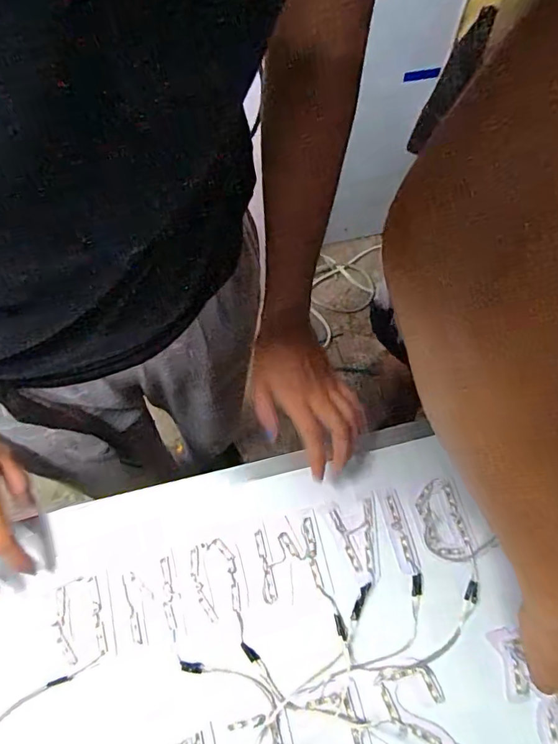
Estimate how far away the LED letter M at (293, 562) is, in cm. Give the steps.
Opposite edges: (286, 513), (299, 602)
Real size ≈ 8.5 cm
Apparent size = sqrt((299 - 286)^2 + (602 - 513)^2) = 90 px
Focal length ≈ 490 px
Distance from the camera = focal length * real size / apparent size = 490 * 8.5 / 90 = 46.3 cm
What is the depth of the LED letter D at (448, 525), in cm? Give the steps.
Opposite edges: (431, 480), (459, 562)
Real size ≈ 8.6 cm
Apparent size = sqrt((459 - 431)^2 + (562 - 480)^2) = 87 px
Distance from the camera = focal length * real size / apparent size = 490 * 8.6 / 87 = 48.4 cm
